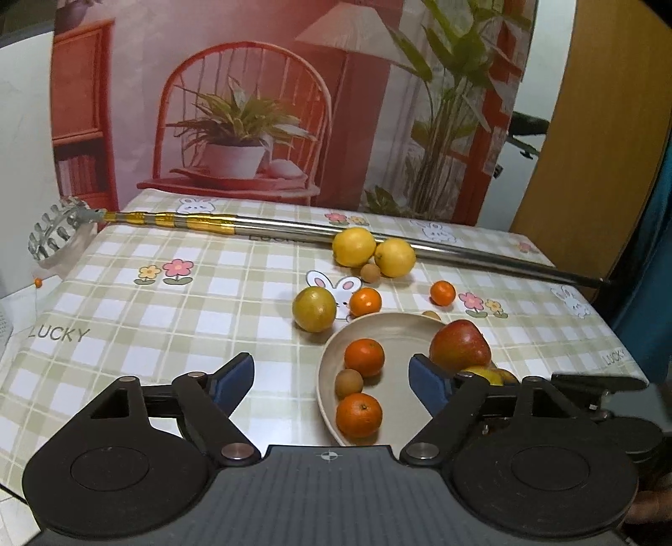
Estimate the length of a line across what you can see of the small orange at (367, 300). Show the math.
True span ≈ 3.7 cm
Edge pixels: (349, 305), (381, 297)
Apparent span = √((381 − 349)² + (305 − 297)²) = 33 px
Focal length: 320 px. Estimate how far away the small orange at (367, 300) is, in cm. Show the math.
Distance = focal length × true span / apparent span = 320 × 3.7 / 33 = 35.9 cm
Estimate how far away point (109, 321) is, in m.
0.28
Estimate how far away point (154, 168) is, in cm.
64.5
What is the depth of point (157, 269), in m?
0.37
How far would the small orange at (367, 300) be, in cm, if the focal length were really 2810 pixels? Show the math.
Distance = focal length × true span / apparent span = 2810 × 3.7 / 33 = 315.1 cm
